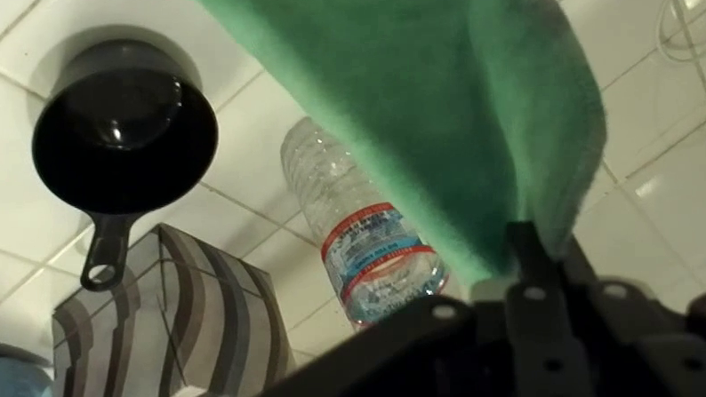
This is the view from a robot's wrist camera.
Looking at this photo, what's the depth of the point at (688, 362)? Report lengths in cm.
9.3 centimeters
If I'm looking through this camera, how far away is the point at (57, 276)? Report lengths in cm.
48.2 centimeters
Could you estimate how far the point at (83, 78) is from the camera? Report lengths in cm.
33.5 centimeters
